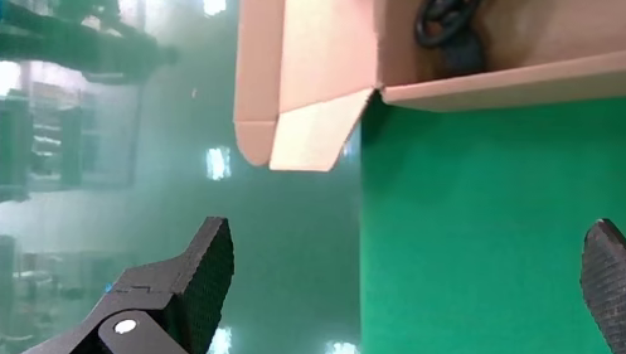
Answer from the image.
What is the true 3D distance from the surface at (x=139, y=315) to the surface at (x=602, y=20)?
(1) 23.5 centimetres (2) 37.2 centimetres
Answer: 1
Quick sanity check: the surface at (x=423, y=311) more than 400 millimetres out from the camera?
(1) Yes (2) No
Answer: 2
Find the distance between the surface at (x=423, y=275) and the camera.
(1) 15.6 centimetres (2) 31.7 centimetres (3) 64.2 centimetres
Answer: 2
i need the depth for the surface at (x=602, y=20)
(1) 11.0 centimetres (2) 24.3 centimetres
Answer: 2
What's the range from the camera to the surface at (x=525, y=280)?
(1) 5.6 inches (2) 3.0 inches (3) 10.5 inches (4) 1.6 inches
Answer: 3
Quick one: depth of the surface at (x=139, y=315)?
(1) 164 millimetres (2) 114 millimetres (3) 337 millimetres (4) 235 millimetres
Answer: 2
